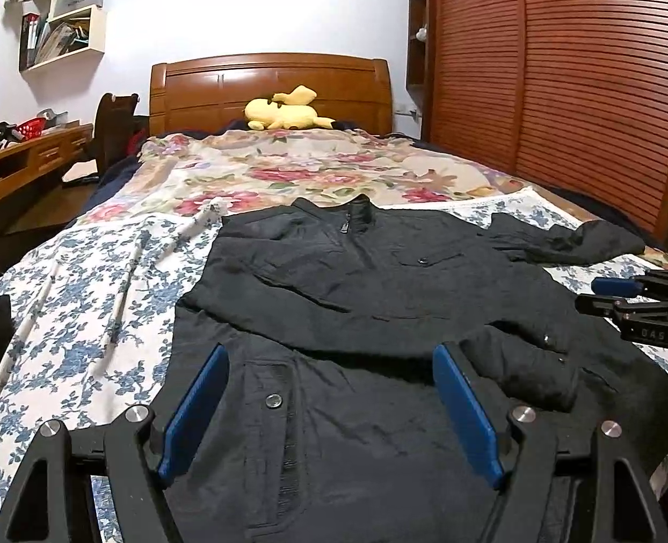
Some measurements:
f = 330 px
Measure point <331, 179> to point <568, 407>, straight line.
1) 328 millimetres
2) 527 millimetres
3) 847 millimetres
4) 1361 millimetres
3)

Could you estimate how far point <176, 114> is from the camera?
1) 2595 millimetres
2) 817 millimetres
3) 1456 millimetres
3)

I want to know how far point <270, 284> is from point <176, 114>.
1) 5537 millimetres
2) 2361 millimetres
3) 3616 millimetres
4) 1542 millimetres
4)

